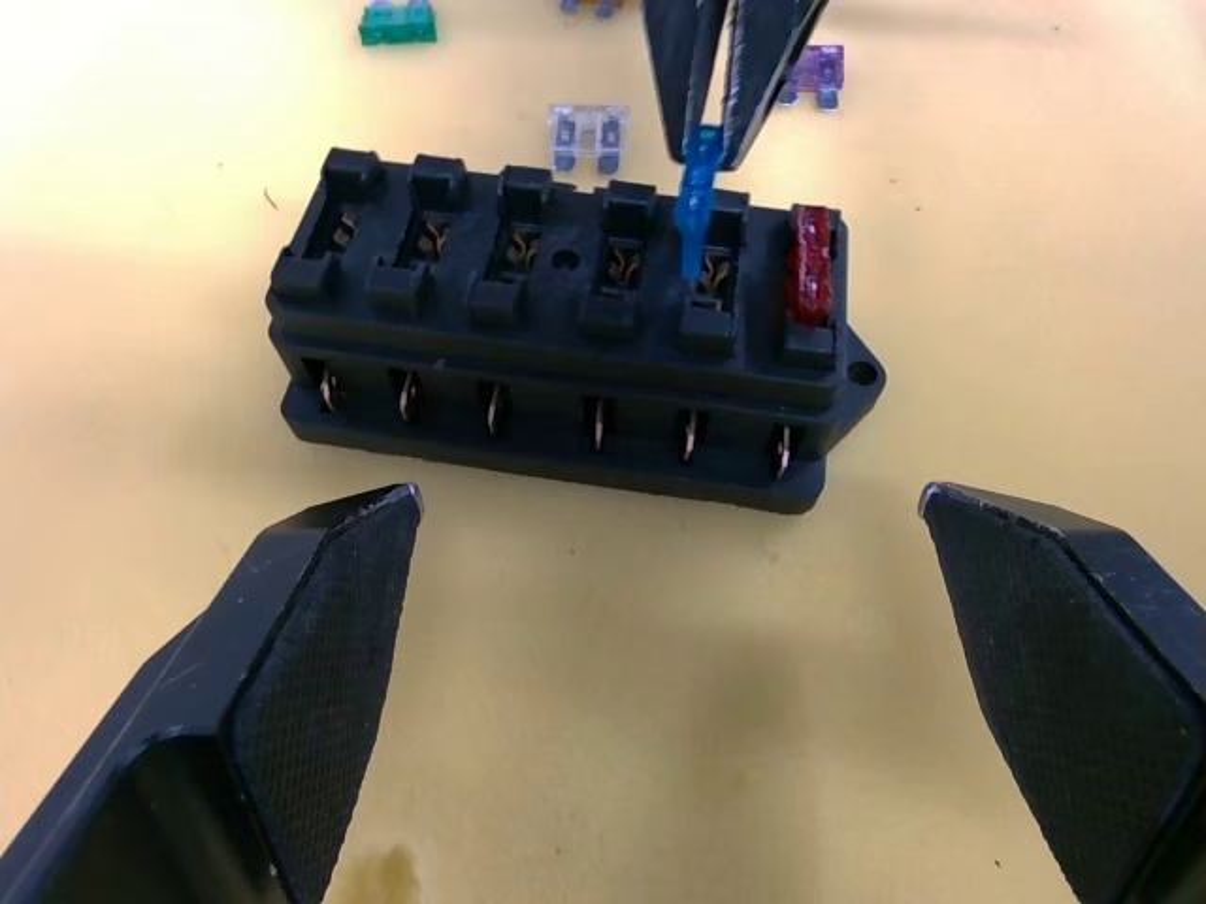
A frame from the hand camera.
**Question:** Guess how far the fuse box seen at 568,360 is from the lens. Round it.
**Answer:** 11cm

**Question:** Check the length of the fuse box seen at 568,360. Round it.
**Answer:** 10cm

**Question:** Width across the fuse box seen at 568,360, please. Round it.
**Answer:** 5cm

